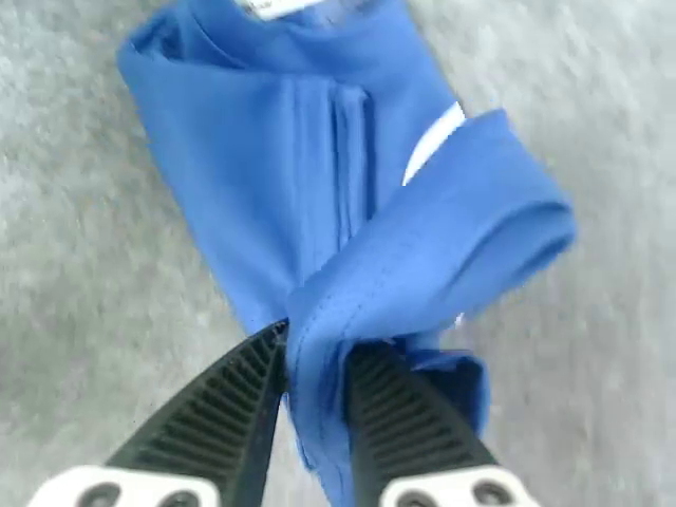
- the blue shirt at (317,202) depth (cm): 19
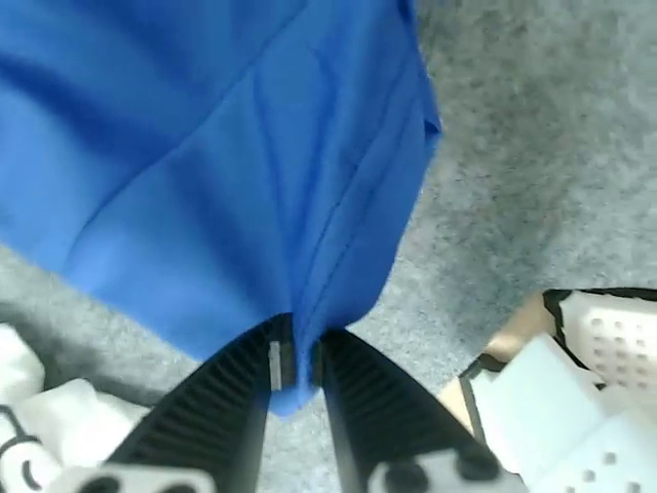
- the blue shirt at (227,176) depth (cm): 16
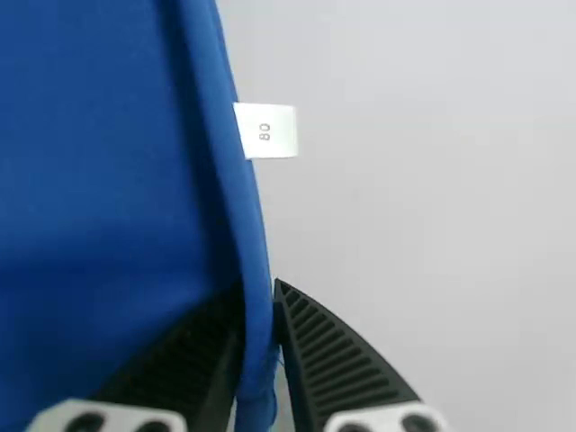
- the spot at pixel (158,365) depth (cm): 9
